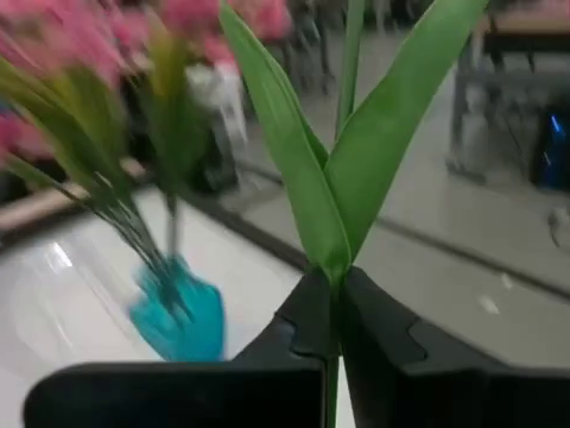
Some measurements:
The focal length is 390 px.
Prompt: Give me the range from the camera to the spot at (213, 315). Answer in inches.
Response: approx. 14.2 in

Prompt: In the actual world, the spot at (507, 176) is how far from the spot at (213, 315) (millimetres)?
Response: approx. 2353 mm

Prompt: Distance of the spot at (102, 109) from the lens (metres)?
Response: approx. 0.212 m

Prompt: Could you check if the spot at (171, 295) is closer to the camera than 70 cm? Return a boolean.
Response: true

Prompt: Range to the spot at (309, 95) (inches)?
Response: approx. 162.5 in

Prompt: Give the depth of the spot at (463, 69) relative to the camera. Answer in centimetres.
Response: approx. 230.9 cm

